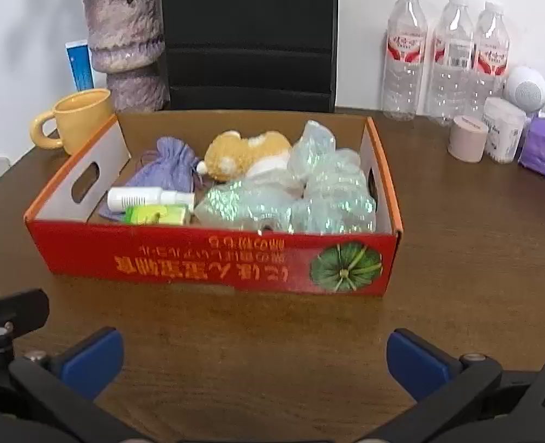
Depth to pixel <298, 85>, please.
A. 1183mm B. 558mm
B
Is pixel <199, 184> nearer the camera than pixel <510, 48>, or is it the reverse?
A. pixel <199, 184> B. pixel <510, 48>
A
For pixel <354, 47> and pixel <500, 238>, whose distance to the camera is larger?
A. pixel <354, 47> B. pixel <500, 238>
A
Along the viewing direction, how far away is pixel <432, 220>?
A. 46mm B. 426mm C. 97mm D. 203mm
B
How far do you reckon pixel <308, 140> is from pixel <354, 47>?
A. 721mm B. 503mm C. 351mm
C
